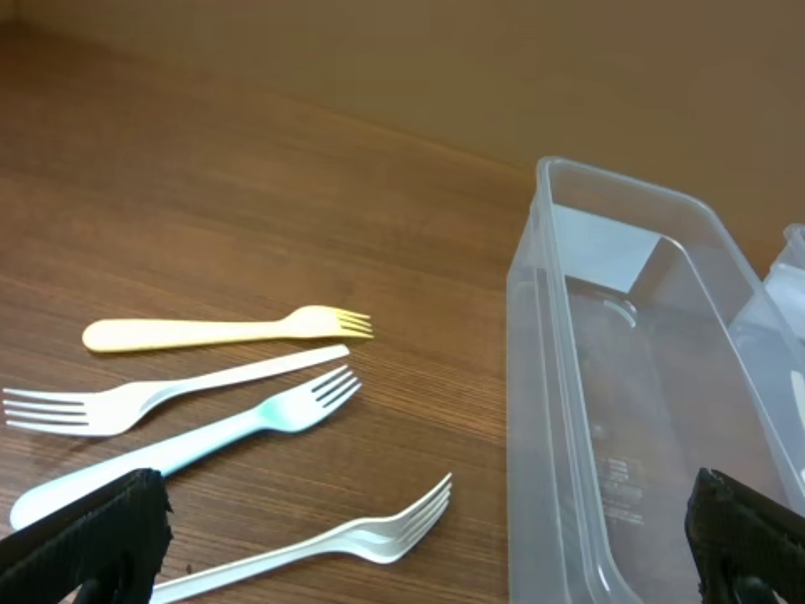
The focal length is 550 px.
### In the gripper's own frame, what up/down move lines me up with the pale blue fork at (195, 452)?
down by 102 mm

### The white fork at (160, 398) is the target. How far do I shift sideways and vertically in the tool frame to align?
left by 135 mm and down by 91 mm

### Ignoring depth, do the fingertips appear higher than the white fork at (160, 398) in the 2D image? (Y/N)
N

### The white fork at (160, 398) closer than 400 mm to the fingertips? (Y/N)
Y

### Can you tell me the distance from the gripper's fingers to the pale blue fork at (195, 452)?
195 mm

